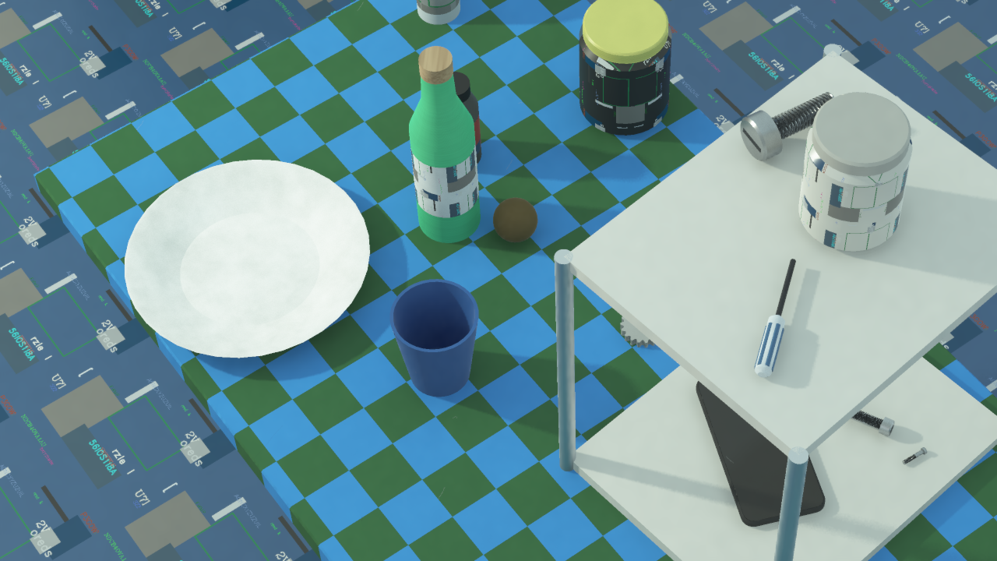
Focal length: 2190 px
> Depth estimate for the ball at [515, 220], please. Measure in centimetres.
206 cm
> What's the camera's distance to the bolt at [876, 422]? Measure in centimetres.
193 cm
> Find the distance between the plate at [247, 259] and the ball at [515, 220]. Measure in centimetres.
26 cm
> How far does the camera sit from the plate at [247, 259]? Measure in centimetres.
209 cm
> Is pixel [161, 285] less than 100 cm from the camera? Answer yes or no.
No
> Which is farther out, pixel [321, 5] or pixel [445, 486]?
Pixel [321, 5]
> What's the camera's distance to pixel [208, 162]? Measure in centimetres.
217 cm
